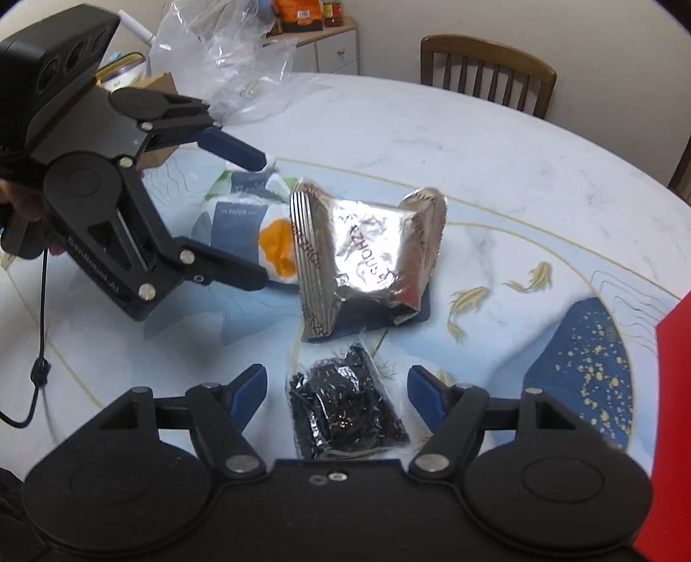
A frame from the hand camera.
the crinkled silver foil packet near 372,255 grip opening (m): 0.083
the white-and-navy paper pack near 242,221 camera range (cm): 20.2
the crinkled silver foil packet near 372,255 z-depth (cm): 17.2
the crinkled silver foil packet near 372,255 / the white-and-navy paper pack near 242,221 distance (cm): 9.1
